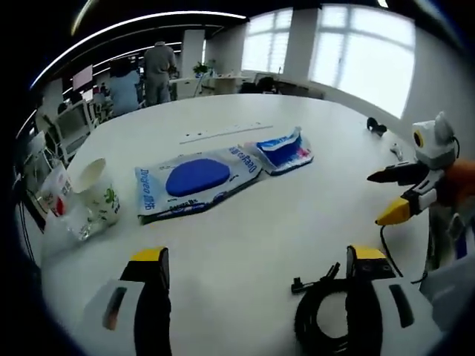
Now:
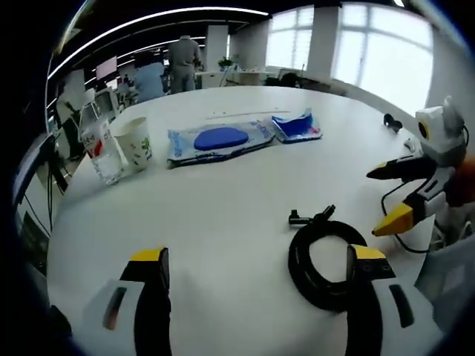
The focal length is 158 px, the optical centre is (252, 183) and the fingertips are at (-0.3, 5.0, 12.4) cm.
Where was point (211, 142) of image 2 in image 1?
[187, 184]
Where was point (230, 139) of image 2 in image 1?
[209, 177]
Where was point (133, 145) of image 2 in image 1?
[96, 202]
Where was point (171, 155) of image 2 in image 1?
[140, 207]
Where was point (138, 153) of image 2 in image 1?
[103, 208]
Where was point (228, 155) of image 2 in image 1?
[209, 203]
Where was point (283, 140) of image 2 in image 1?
[272, 172]
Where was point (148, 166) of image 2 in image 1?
[118, 219]
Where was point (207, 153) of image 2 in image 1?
[183, 202]
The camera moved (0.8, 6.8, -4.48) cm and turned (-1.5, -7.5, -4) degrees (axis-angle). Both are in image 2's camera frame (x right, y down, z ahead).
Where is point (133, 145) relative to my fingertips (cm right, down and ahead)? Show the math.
In image 1: (96, 202)
Lens distortion: too large to triangulate
Depth by eye ~ 19.9 cm
Right of the camera ~ -19.4 cm
Down from the camera ~ -6.2 cm
From the fingertips = (right, down, depth) - fingertips = (-19.4, -6.2, 19.9) - (-0.3, 5.0, 12.4) = (-19.1, -11.2, 7.5) cm
Between the fingers? no
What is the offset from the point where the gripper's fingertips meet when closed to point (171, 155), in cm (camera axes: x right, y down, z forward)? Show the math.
In image 1: (140, 207)
Lens distortion: too large to triangulate
Depth by eye ~ 24.3 cm
Right of the camera ~ -14.0 cm
Down from the camera ~ -4.8 cm
From the fingertips = (right, down, depth) - fingertips = (-14.0, -4.8, 24.3) - (-0.3, 5.0, 12.4) = (-13.7, -9.8, 11.9) cm
Between the fingers? no
